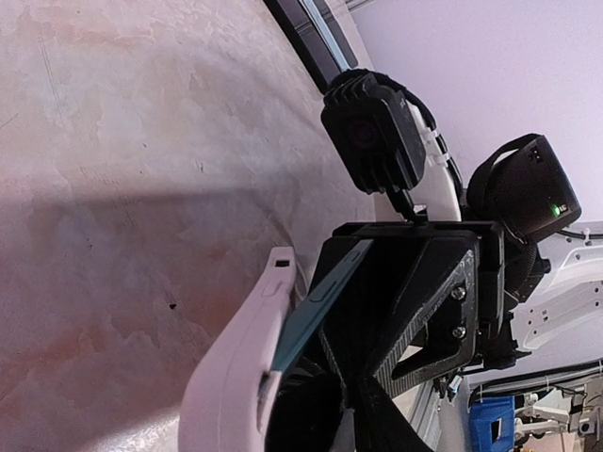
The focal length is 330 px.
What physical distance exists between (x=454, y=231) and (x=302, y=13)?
334 millimetres

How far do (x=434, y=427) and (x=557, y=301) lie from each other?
278 millimetres

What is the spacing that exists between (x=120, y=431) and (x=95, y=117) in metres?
0.133

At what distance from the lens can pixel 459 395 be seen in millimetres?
587

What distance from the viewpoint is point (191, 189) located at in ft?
0.544

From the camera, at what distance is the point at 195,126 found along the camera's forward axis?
178 mm

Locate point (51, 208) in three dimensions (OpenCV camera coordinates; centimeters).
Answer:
(-9.5, -0.7, 10.1)

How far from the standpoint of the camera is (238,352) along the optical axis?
0.242 feet

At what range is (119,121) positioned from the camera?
136 millimetres

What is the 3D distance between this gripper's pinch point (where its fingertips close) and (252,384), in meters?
0.035

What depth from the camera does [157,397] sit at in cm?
11.8

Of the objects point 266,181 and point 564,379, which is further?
point 564,379

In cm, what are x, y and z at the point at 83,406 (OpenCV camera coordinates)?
(-8.0, 6.6, 9.1)

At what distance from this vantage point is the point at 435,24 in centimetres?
62.1

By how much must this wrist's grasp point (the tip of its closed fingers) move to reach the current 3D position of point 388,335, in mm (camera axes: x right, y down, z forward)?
(26, -16, 6)

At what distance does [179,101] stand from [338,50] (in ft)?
1.074

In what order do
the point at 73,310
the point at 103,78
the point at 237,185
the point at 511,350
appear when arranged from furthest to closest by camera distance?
the point at 511,350
the point at 237,185
the point at 103,78
the point at 73,310

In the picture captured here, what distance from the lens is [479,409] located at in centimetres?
65.6

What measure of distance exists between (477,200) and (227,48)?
0.677 feet

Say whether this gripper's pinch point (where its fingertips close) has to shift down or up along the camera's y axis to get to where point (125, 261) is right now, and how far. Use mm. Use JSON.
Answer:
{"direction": "up", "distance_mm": 36}

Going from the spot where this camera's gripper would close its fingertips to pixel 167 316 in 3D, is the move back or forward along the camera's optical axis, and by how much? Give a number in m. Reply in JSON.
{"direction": "forward", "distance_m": 0.041}

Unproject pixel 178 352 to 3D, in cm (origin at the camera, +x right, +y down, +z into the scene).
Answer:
(-5.5, 5.6, 13.4)

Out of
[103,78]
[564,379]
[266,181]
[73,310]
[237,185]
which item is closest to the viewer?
[73,310]

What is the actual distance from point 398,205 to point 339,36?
1.283 ft

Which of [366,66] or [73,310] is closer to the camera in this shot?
[73,310]

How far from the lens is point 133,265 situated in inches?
5.03
